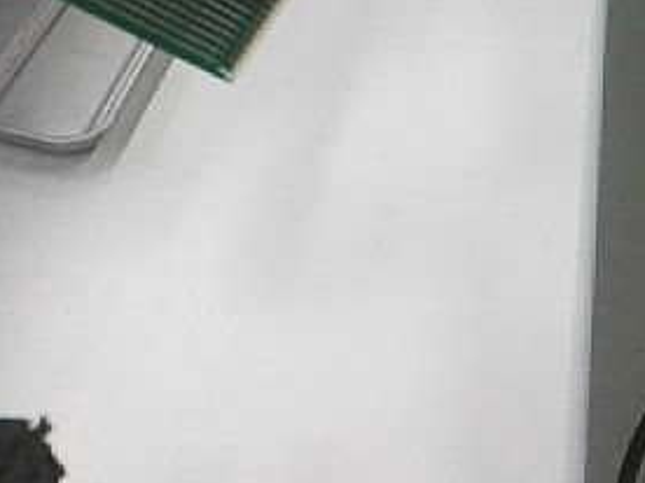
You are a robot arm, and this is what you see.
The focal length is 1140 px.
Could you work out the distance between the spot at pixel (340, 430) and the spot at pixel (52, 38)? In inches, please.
They're about 8.5 in apart.
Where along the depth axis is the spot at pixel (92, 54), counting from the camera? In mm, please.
Maybe 461 mm.
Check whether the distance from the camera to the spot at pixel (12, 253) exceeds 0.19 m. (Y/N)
Y.
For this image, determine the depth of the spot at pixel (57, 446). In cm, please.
Depth: 33.4 cm.
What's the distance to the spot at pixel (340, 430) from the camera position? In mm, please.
The camera is 348 mm from the spot at pixel (340, 430).
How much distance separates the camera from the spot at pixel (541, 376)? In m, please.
I'd estimate 0.370 m.
